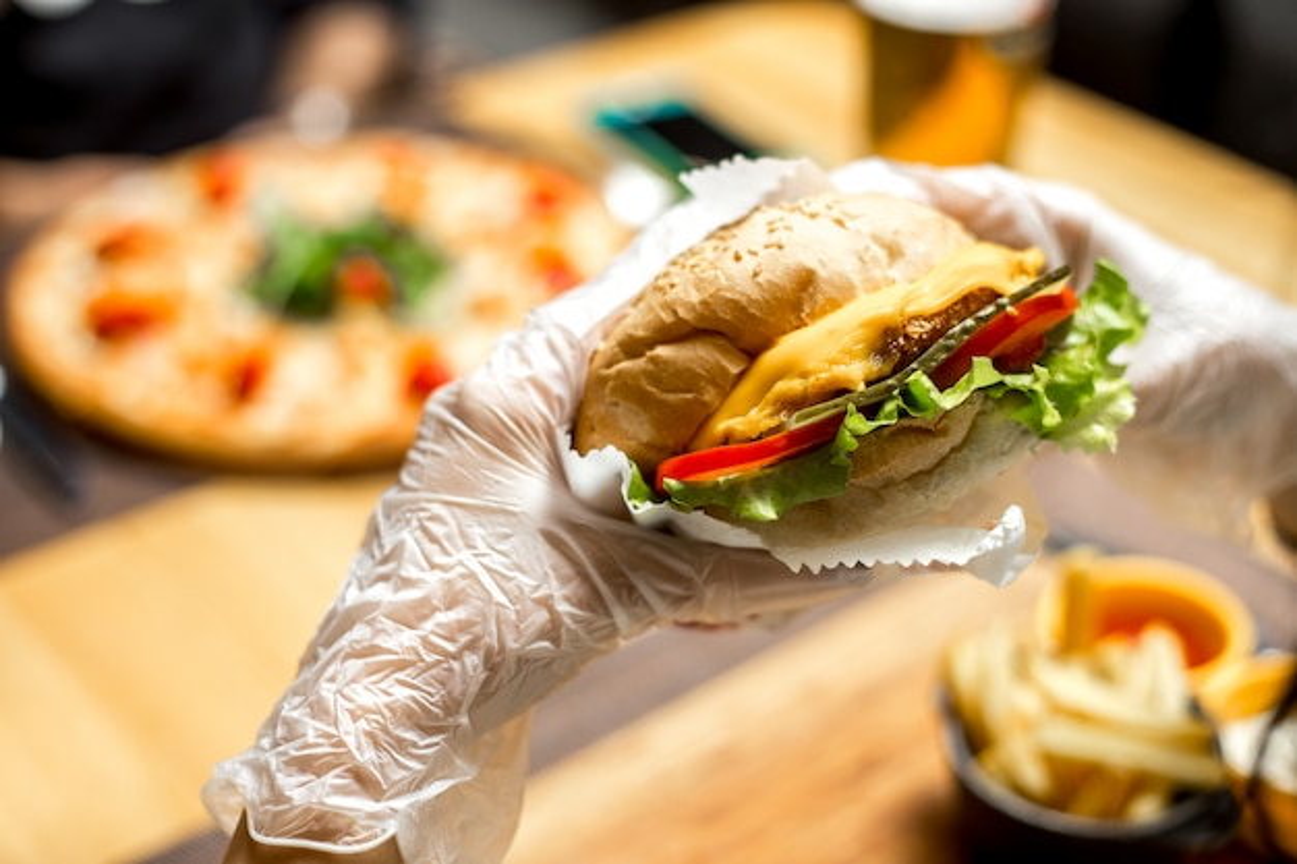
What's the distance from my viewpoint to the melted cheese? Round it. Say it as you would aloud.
fifty-one centimetres
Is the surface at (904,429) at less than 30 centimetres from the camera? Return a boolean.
false
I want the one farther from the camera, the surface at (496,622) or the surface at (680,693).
the surface at (680,693)
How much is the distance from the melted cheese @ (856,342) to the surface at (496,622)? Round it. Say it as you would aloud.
eleven centimetres
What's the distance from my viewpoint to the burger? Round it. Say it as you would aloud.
fifty-one centimetres
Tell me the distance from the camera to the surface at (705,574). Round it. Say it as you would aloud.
fifty-four centimetres
